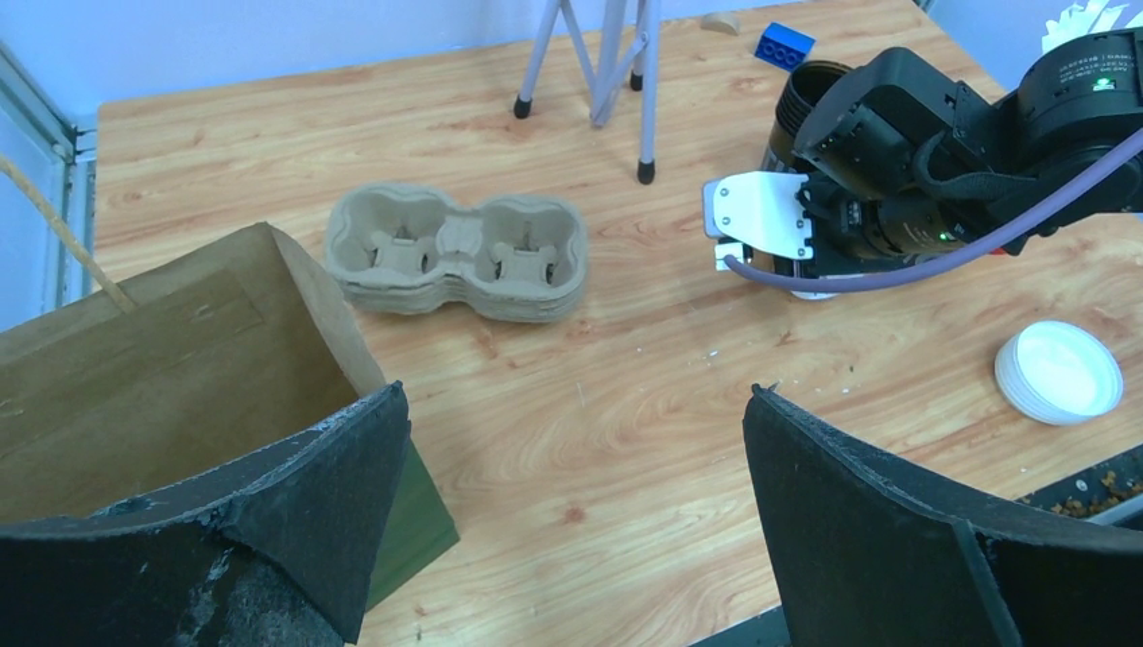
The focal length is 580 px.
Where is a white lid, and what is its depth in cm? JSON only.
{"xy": [1057, 370], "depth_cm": 53.0}
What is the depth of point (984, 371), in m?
0.56
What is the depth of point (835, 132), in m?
0.31
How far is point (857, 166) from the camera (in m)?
0.32
